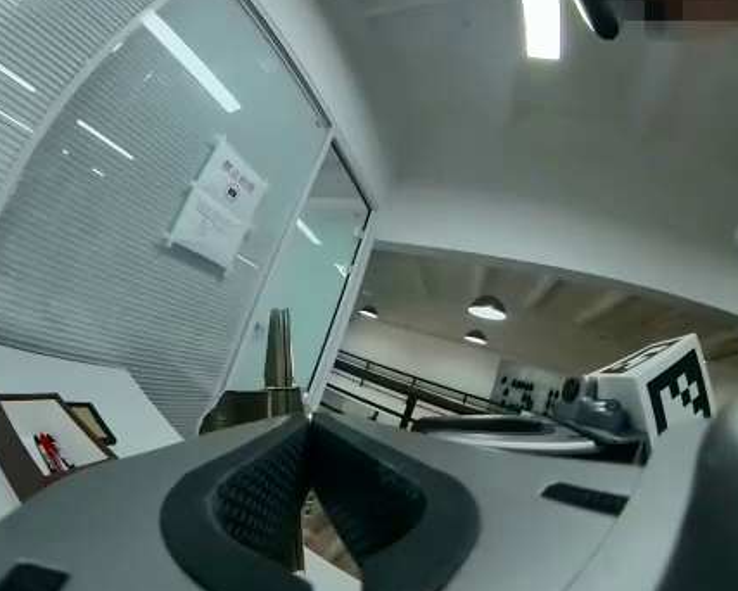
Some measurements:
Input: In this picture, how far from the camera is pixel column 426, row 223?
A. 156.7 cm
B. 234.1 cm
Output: B.
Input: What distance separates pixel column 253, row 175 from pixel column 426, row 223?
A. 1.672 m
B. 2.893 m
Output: A.
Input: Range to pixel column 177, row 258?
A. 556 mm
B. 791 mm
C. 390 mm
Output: B.
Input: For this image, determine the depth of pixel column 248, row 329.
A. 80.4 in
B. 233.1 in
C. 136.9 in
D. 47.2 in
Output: D.
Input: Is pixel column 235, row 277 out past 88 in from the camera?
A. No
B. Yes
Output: A.
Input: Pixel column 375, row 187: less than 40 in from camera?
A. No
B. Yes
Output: A.
